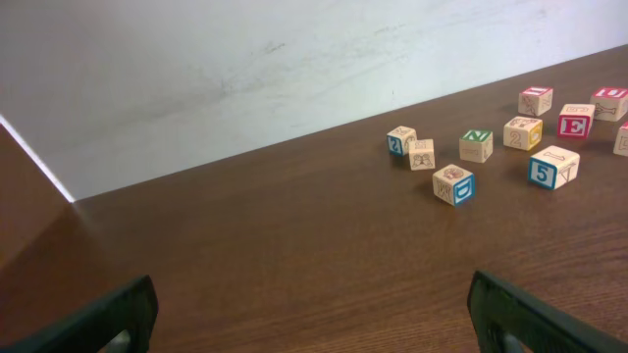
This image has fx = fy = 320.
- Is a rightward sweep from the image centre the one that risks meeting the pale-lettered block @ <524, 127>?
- Yes
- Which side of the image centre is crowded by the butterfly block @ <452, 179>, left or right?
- Right
